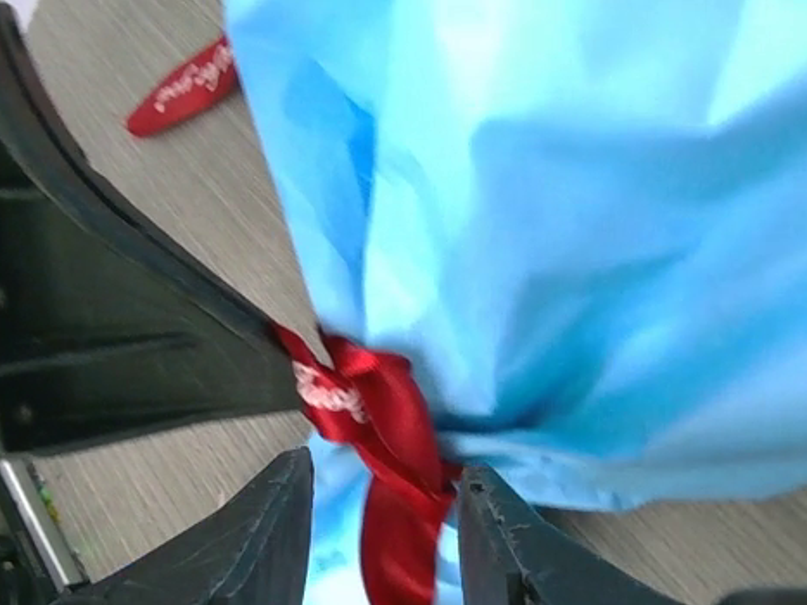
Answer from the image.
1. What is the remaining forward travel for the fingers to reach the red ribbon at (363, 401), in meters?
0.031 metres
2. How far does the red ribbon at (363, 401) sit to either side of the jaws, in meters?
0.005 metres left
